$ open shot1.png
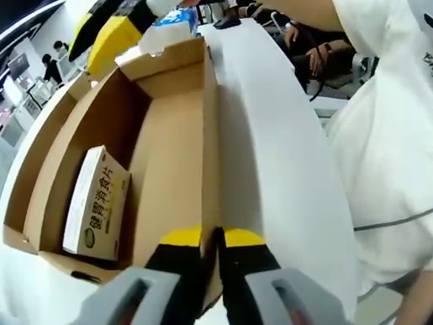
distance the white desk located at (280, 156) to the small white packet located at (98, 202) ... 21 centimetres
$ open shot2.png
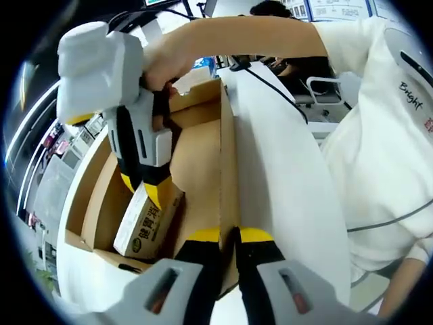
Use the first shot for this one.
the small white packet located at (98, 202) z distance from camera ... 15 centimetres
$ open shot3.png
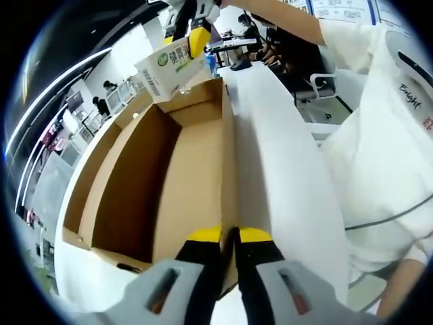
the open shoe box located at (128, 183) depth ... 17 centimetres
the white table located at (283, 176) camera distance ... 19 centimetres
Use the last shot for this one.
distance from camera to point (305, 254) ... 12 centimetres
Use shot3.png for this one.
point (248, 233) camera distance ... 9 centimetres
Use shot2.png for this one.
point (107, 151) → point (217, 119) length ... 28 centimetres
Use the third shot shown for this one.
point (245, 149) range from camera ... 24 centimetres
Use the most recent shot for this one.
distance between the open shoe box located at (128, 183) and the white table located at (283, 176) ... 22 centimetres
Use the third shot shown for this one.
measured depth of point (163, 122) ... 27 centimetres
